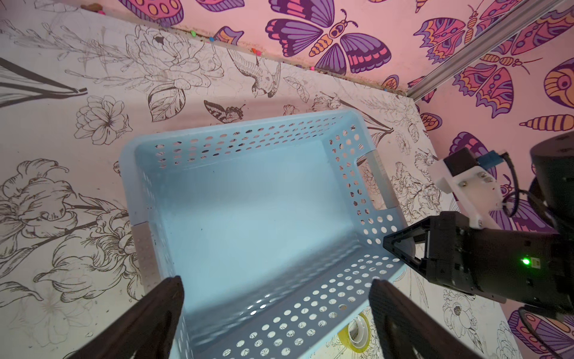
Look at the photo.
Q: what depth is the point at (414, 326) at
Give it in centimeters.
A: 6.7 centimeters
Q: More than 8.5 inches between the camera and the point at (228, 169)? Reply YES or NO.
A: YES
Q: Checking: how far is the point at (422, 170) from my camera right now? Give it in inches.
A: 19.5 inches
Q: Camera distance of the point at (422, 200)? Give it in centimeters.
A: 45.7 centimeters
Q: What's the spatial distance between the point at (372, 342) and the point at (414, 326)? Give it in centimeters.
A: 31.2 centimeters
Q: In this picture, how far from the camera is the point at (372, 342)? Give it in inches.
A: 11.8 inches
